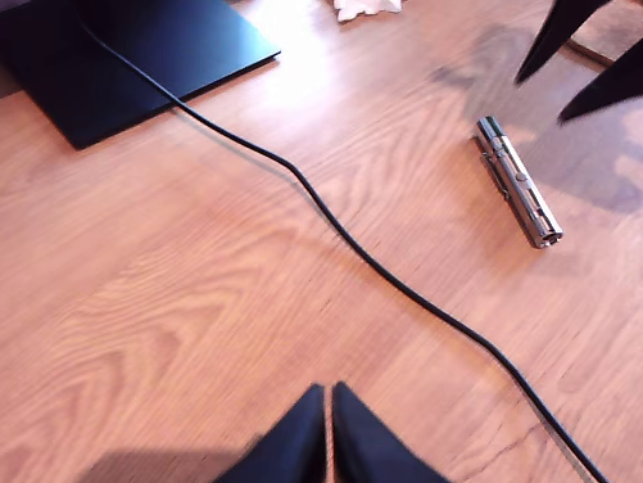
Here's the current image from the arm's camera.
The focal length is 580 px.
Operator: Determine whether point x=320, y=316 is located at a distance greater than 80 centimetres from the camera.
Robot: no
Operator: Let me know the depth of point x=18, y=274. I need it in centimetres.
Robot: about 34.4 centimetres
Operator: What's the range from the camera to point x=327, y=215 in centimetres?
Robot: about 38.1 centimetres
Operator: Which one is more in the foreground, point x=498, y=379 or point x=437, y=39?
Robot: point x=498, y=379
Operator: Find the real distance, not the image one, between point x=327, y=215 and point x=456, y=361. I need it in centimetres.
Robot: about 12.5 centimetres
